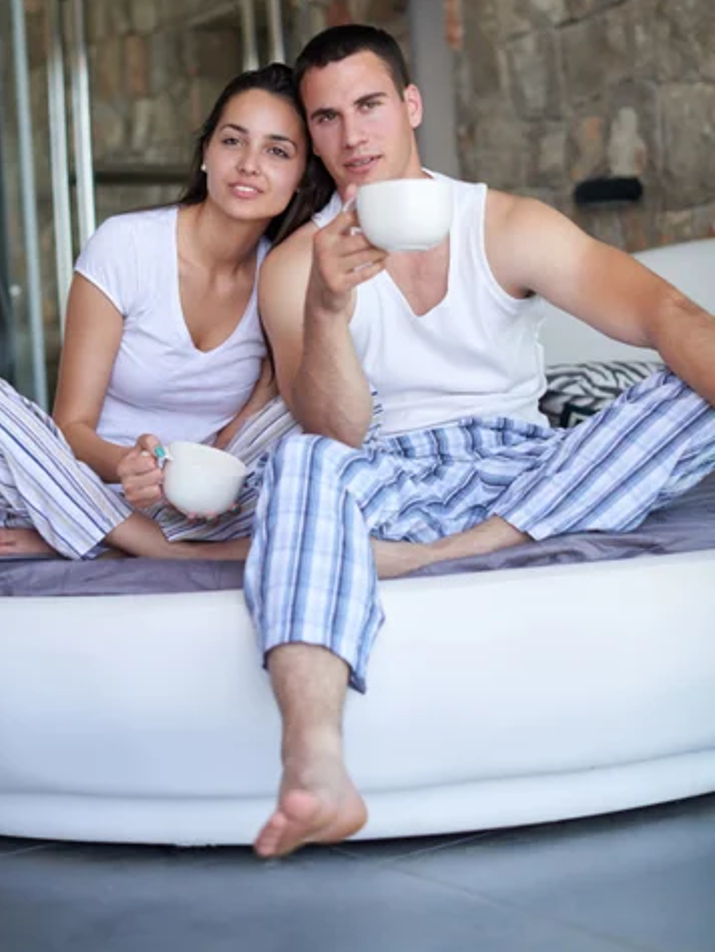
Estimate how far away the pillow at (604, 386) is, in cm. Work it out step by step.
Opposite edges: (553, 426), (649, 361)
Real size ≈ 22.4 cm
Size in the image = √((649 - 553)² + (426 - 361)²) = 116 px
Focal length ≈ 1500 px
Depth = focal length · real size / size in the image = 1500 · 22.4 / 116 = 289.7 cm
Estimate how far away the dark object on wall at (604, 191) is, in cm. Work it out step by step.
Opposite edges: (572, 194), (643, 188)
Real size ≈ 20.2 cm
Size in the image = √((643 - 572)² + (194 - 188)²) = 71 px
Depth = focal length · real size / size in the image = 1500 · 20.2 / 71 = 426.8 cm
